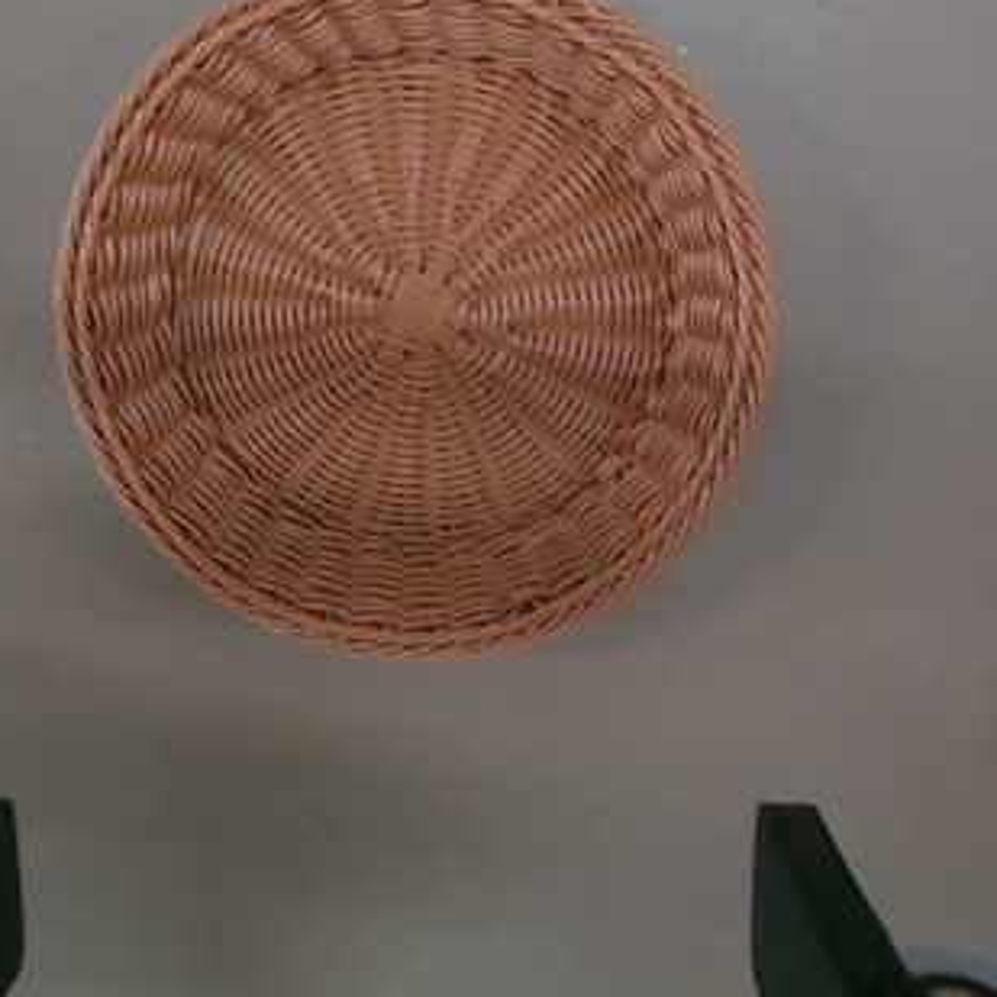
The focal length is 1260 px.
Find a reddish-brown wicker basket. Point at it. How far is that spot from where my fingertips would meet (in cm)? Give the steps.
Where the fingertips would meet: at (396, 821), depth ~ 16.3 cm
Reddish-brown wicker basket: at (421, 282), depth ~ 54.8 cm
Ahead = object depth - fingertip depth = 54.8 - 16.3 = 38.5 cm
Right of the fingertips ~ -1.8 cm
Down from the fingertips ~ -11.3 cm
Straight-line distance = sqrt(ahead**2 + right**2 + down**2) = sqrt(38.5**2 + (-1.8)**2 + (-11.3)**2) = 40.2 cm
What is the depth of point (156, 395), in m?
0.55
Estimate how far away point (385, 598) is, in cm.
56.1
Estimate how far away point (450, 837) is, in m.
0.63
